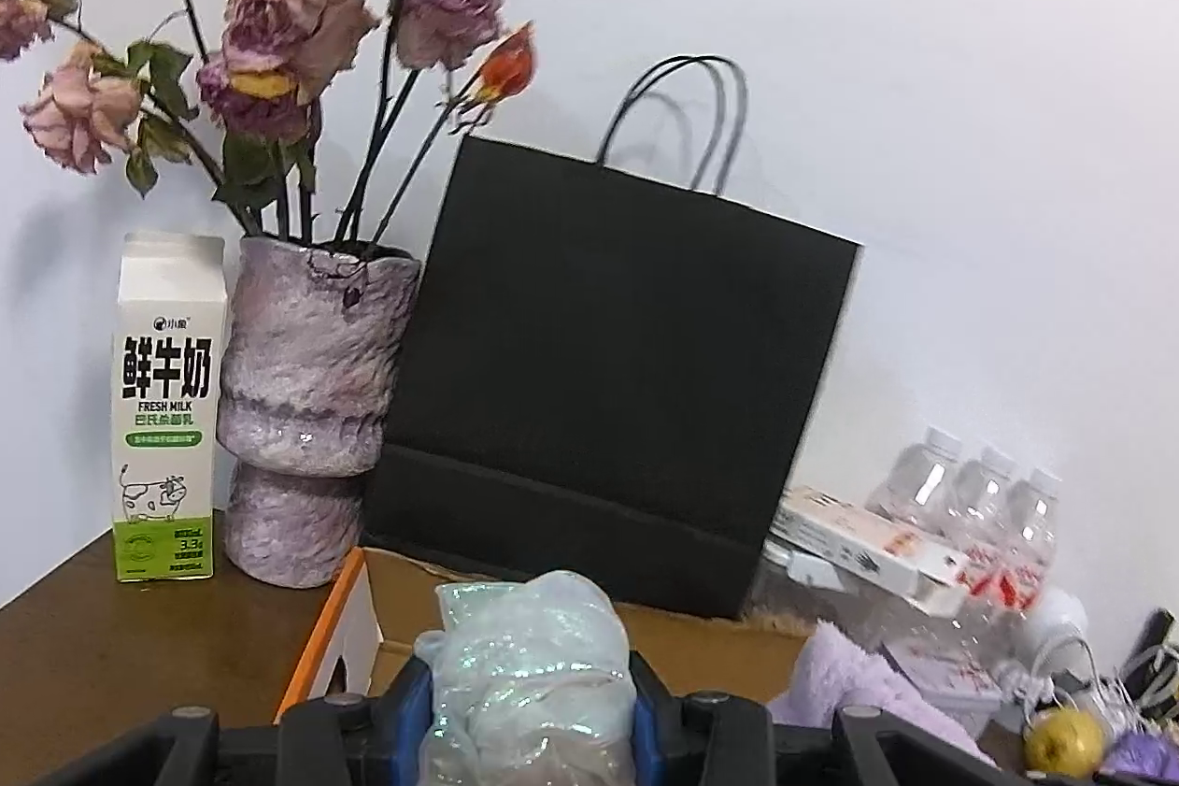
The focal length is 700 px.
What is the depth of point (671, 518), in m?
0.43
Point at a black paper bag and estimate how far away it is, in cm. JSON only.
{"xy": [617, 344], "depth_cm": 40.7}
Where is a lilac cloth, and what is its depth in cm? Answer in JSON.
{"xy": [835, 673], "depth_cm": 19.9}
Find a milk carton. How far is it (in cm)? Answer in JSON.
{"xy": [170, 297], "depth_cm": 37.6}
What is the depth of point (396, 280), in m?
0.42
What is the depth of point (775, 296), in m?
0.38
